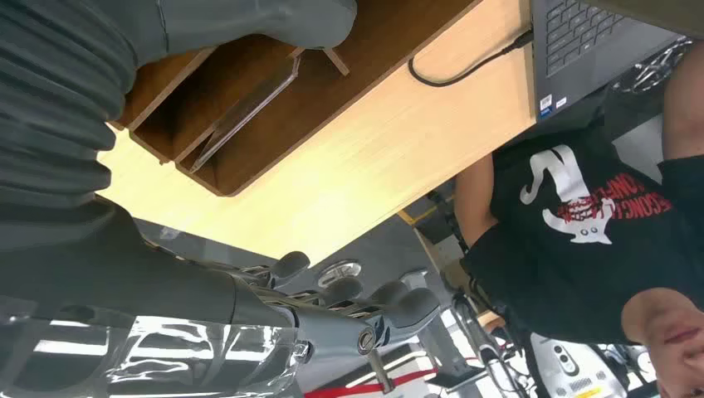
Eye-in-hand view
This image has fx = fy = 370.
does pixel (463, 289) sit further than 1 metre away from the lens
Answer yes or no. Yes.
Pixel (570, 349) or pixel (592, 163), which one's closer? Pixel (592, 163).
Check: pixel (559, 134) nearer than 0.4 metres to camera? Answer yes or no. No.
